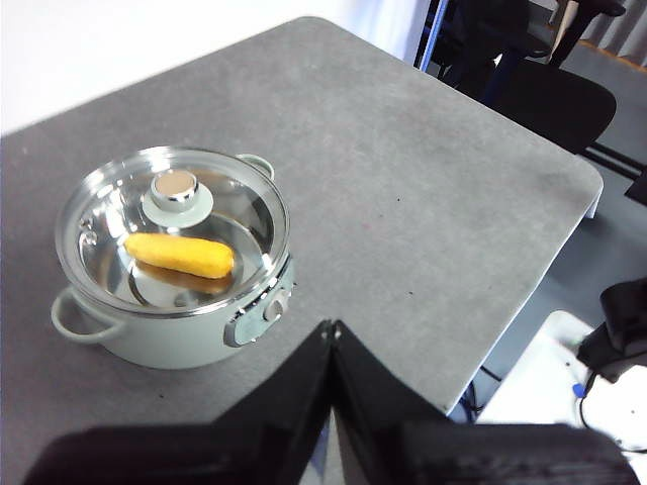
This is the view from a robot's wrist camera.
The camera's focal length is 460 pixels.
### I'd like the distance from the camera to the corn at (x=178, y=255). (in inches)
Somewhere near 21.6 inches.

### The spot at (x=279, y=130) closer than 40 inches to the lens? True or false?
True

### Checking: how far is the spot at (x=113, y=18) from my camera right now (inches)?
Roughly 30.5 inches.

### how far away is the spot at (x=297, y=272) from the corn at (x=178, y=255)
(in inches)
Roughly 6.7 inches in a straight line.

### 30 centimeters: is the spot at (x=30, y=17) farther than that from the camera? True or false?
True

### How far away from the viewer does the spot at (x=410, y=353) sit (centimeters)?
I'd estimate 59.2 centimeters.

